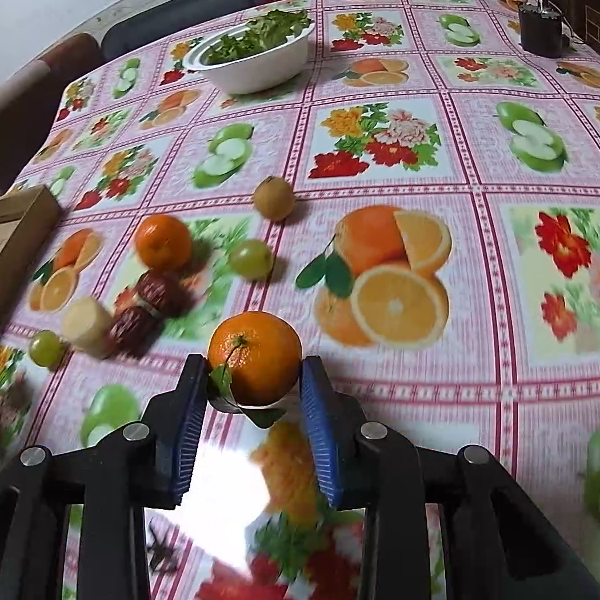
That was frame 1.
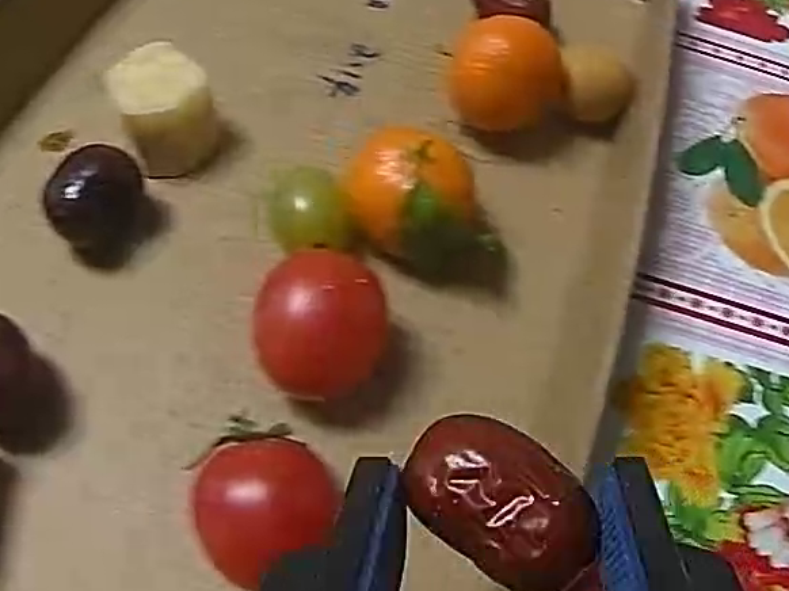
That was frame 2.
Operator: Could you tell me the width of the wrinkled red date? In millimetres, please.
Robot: 20 mm
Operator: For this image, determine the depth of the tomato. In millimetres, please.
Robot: 157 mm
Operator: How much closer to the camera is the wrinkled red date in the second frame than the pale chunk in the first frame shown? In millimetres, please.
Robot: 72 mm
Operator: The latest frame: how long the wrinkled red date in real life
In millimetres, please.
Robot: 32 mm
